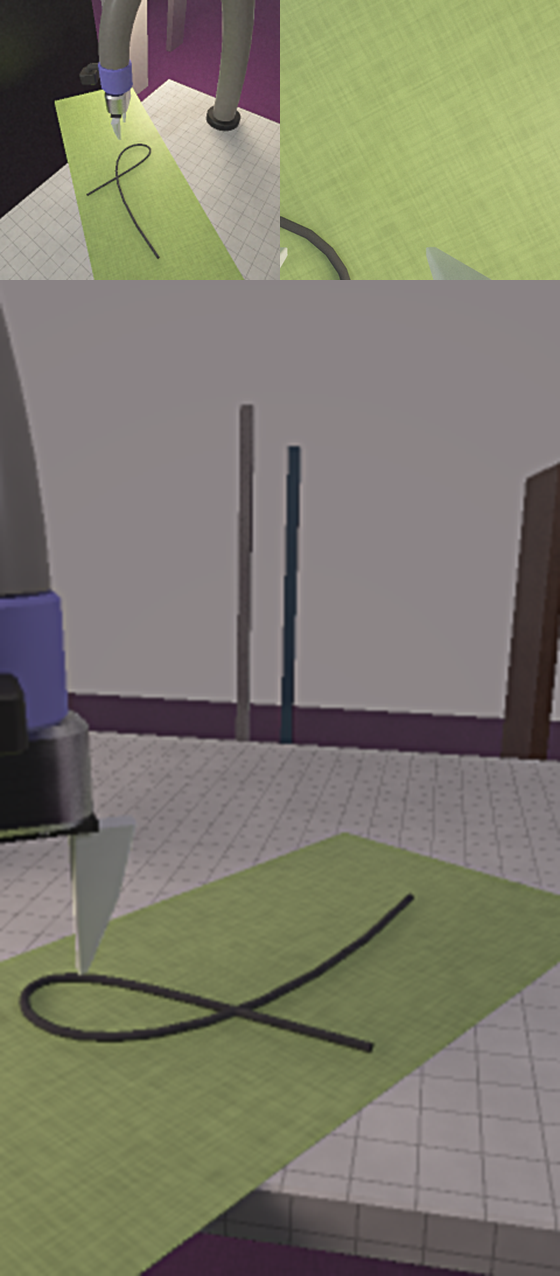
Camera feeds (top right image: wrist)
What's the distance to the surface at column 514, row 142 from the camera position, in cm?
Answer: roughly 18.0 cm
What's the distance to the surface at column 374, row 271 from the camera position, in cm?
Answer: roughly 17.8 cm
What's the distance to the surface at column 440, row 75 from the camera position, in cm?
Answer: roughly 17.3 cm
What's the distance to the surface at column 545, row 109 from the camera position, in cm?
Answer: roughly 18.0 cm
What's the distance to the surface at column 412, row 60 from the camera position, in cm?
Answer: roughly 17.0 cm
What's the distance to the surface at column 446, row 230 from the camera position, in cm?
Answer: roughly 18.0 cm
